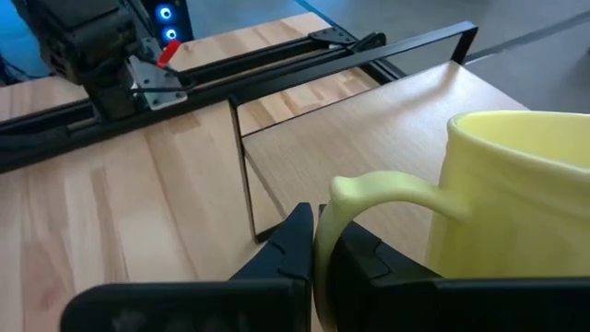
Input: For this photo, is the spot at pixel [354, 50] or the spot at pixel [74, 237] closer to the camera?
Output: The spot at pixel [74, 237].
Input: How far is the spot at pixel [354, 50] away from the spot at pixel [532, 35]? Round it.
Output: 2.73 m.
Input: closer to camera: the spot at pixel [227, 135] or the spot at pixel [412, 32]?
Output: The spot at pixel [227, 135].
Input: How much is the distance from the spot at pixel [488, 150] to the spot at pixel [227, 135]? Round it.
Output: 0.35 m.
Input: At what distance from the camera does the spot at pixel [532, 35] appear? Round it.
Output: 2.37 m.
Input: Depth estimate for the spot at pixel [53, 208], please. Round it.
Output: 0.32 m.
